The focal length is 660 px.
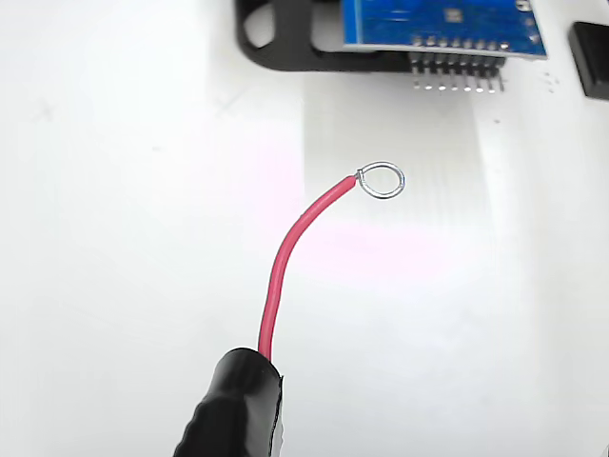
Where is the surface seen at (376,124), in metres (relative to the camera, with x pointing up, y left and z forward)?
(0.053, -0.027, 0.321)

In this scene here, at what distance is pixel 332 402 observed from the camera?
0.256 meters

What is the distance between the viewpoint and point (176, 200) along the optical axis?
30.5 cm

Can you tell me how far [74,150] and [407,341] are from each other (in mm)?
194

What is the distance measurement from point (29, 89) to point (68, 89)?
0.095 ft

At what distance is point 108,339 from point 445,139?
186 mm

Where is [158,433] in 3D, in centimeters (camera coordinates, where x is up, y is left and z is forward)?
(-8.4, 6.8, 25.2)

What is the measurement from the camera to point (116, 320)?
0.276 metres

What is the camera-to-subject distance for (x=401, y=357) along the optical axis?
26.5 centimetres

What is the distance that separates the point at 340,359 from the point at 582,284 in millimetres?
116

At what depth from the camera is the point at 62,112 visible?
0.333 metres

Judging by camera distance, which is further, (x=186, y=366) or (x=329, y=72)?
(x=329, y=72)

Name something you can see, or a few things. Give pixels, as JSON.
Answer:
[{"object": "ring terminal", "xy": [383, 180]}, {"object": "red wire", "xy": [282, 258]}, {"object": "black sleeve", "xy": [234, 409]}]

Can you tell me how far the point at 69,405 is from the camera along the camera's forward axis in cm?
25.8

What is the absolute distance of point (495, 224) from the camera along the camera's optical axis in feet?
0.968

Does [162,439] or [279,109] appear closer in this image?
[162,439]

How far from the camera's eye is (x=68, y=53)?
355 mm
